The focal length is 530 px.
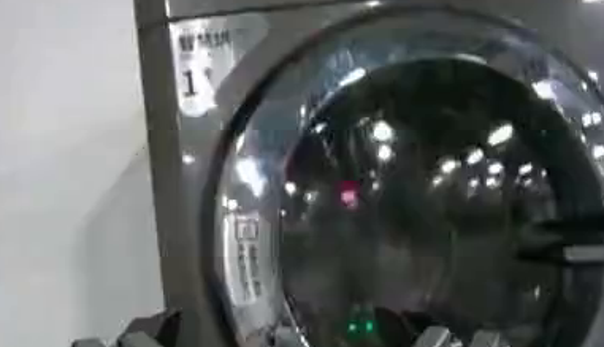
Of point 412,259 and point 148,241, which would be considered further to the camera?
point 148,241

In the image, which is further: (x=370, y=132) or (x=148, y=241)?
(x=148, y=241)

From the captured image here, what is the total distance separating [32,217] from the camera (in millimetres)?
1314

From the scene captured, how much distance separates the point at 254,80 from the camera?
65.7 centimetres

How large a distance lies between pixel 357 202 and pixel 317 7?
0.258 m

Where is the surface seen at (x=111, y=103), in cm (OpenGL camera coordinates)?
(-51.2, 18.7, -138.0)

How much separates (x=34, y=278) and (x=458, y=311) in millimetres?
1081

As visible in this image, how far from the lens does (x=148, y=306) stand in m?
1.323

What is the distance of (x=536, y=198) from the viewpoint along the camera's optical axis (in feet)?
2.422

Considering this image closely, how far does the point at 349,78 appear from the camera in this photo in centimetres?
66.2

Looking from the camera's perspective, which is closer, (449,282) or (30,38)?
(449,282)

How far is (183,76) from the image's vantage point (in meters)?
0.649

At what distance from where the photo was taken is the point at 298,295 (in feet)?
2.126

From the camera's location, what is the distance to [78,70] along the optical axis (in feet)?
4.527

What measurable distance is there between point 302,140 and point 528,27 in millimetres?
345

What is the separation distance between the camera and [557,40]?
732mm

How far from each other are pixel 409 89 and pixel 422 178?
12.2 centimetres

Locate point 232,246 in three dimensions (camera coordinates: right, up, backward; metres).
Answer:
(-0.083, -0.086, -0.612)

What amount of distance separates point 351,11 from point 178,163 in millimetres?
294

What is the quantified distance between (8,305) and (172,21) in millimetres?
1011

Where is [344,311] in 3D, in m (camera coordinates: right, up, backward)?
(0.054, -0.177, -0.670)
